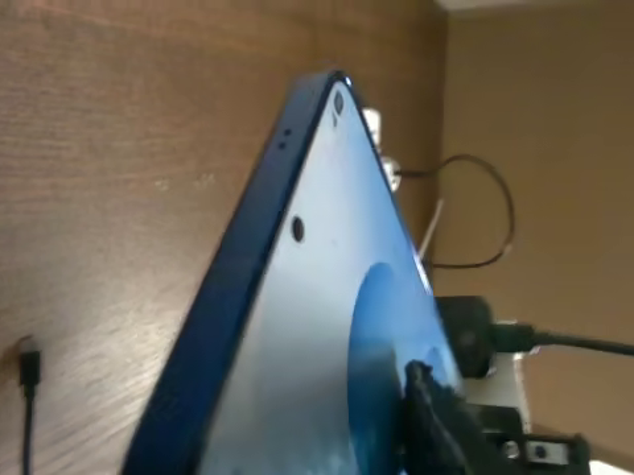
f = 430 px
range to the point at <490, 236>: 84.3cm.
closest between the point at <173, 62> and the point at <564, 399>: The point at <173, 62>.
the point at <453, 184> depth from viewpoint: 87.5cm.
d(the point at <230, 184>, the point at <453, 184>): 61.7cm.
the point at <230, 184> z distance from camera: 37.8cm.
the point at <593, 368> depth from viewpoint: 76.7cm.
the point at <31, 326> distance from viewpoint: 25.7cm.
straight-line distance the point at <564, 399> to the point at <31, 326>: 90.0cm.
